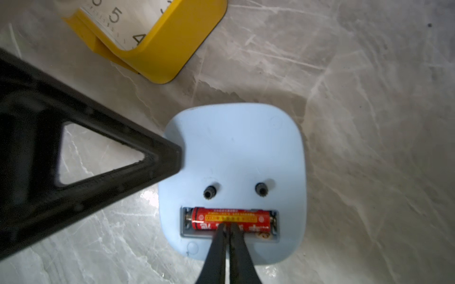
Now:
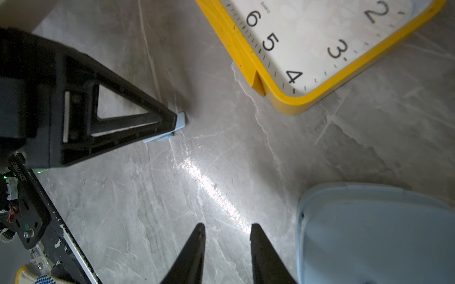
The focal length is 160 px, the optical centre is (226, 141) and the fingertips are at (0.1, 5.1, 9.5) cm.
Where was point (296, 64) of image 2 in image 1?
[140, 28]
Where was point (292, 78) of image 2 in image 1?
[138, 41]
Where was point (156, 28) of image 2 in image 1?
[29, 36]
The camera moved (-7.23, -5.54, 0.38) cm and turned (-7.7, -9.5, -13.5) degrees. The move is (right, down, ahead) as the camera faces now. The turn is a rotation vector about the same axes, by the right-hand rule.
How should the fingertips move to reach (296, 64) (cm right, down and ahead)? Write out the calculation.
In image 1: (140, 28)
Lens distortion: small
With the camera's turn undone = (140, 28) rotated by (7.7, 9.5, 13.5) degrees = (196, -15)
Parallax in x = 196 - 296 = -100 px
Pixels from centre = 196 - 226 = -30 px
Depth = (focal length × move right - pixels from centre × move ahead) / parallax = (160 × (-7.23) - (-30) × 0.38) / (-100) = (-1156.8 - (-11.4)) / (-100) = -1145.4 / (-100) = 11.5 cm
Right of the camera ≈ 5.0 cm
Down from the camera ≈ -5.2 cm
From the fingertips = (right, down, depth) - fingertips = (5.0, -5.2, 11.5) - (0.1, 5.1, 9.5) = (4.9, -10.3, 2.0) cm
If I closed now, would that point be between the fingertips? no
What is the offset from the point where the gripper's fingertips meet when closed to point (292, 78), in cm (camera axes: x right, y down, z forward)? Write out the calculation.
In image 1: (138, 41)
Lens distortion: small
With the camera's turn undone = (138, 41) rotated by (7.7, 9.5, 13.5) degrees = (191, 0)
Parallax in x = 191 - 292 = -101 px
Pixels from centre = 191 - 226 = -35 px
Depth = (focal length × move right - pixels from centre × move ahead) / parallax = (160 × (-7.23) - (-35) × 0.38) / (-101) = (-1156.8 - (-13.3)) / (-101) = -1143.5 / (-101) = 11.3 cm
Right of the camera ≈ 4.7 cm
Down from the camera ≈ -4.2 cm
From the fingertips = (right, down, depth) - fingertips = (4.7, -4.2, 11.3) - (0.1, 5.1, 9.5) = (4.6, -9.3, 1.8) cm
If I closed now, would that point be between the fingertips? no
